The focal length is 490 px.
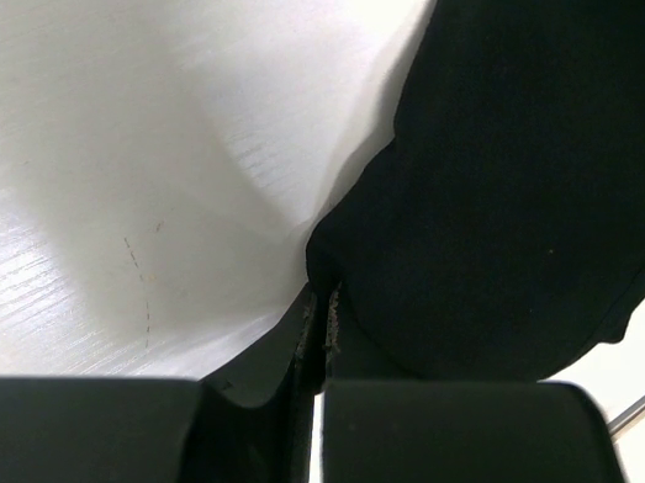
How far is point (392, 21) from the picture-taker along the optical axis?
117 mm

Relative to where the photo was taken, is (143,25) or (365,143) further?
(365,143)

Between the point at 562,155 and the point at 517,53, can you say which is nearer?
the point at 517,53

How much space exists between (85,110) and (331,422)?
90 mm

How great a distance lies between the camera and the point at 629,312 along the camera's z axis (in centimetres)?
24.8

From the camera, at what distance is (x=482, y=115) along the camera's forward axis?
13.8 centimetres

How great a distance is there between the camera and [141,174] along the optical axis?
0.109 m

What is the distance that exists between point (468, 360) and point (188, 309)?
0.379ft

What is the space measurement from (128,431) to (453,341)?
0.165m

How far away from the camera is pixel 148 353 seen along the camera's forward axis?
0.135 m

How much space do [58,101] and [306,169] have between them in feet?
0.189

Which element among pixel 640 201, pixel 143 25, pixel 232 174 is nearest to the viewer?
pixel 143 25

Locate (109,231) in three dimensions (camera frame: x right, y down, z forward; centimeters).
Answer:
(-4.9, -0.2, 11.3)

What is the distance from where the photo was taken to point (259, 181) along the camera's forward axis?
0.123 metres

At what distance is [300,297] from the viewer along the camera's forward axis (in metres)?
0.131

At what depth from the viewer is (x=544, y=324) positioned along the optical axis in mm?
208

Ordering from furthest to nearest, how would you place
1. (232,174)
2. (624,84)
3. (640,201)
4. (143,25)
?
(640,201)
(624,84)
(232,174)
(143,25)

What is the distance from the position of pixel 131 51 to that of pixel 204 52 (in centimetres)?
1.4

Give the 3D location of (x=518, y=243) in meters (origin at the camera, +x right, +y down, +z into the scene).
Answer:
(0.071, 0.001, 0.173)

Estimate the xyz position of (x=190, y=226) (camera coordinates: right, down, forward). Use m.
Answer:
(-0.032, -0.004, 0.121)

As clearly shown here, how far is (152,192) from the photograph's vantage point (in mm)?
112

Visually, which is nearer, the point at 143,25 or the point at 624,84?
the point at 143,25

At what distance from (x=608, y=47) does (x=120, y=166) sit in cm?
14.7
